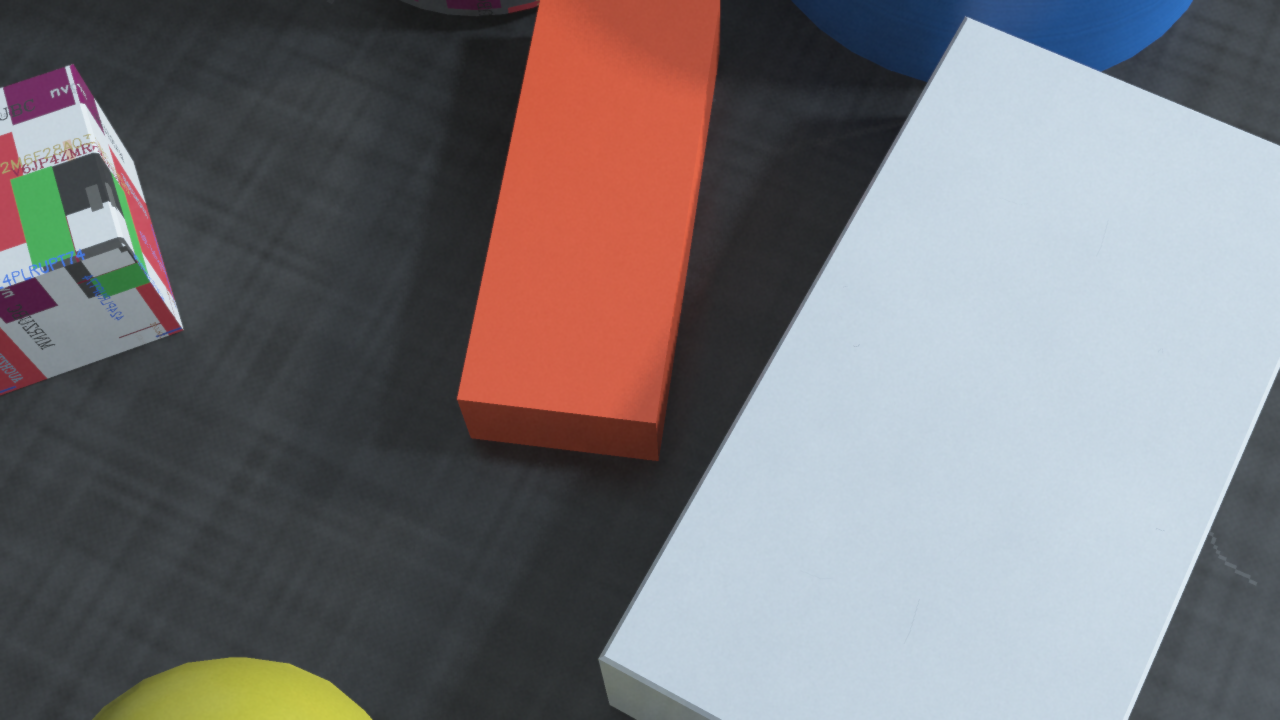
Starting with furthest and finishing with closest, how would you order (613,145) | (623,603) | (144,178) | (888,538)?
(144,178)
(613,145)
(623,603)
(888,538)

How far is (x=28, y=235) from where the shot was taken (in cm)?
31.0

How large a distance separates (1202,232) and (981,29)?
0.061 m

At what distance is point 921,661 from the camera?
271 millimetres

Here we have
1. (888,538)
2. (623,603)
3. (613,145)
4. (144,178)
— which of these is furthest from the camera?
(144,178)

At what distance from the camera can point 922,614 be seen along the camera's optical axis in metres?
0.275

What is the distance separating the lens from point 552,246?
327 mm

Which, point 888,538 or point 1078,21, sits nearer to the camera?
point 888,538

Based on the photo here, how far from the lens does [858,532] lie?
28.1 centimetres

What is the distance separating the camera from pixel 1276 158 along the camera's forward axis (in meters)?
0.310

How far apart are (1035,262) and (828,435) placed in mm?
54

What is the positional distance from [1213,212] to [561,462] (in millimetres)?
137

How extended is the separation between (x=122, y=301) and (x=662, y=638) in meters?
0.135

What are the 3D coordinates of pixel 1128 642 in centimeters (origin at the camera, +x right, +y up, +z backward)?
(8.3, -4.8, -27.2)

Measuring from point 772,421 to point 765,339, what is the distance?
5.1cm

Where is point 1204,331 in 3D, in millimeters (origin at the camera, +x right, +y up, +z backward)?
(104, 5, -295)

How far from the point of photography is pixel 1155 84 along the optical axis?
36.2 centimetres

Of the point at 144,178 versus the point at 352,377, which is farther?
the point at 144,178

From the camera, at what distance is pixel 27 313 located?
1.040ft

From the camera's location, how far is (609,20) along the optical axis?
0.350 m

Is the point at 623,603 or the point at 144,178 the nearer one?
the point at 623,603

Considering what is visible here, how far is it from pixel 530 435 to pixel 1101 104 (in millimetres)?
132

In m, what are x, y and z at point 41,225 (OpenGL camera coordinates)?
(-0.117, 0.026, -0.311)
